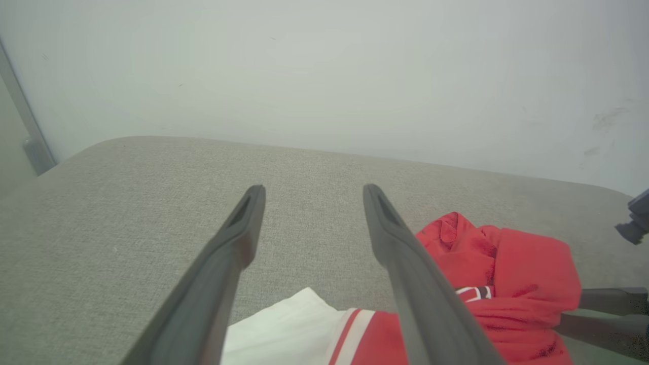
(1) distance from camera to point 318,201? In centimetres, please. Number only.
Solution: 31.4
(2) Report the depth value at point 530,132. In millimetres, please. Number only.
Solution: 597
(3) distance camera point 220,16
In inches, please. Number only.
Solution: 18.7
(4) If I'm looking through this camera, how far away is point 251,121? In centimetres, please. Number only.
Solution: 59.0
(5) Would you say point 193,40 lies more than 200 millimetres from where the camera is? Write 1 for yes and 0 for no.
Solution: 1
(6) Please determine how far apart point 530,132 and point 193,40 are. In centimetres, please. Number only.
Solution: 80.6
